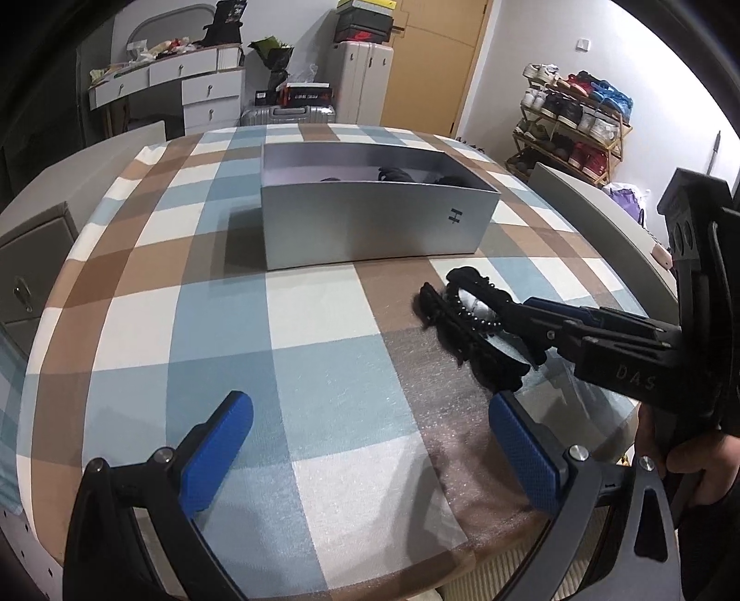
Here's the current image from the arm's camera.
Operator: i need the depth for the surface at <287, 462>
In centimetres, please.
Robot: 11.3 cm
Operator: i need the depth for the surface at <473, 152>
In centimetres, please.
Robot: 54.2 cm
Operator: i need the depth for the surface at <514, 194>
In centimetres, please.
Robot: 39.9 cm
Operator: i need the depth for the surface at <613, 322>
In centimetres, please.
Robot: 14.4 cm
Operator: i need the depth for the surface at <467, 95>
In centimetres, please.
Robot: 177.7 cm
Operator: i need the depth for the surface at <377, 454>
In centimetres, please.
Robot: 12.3 cm
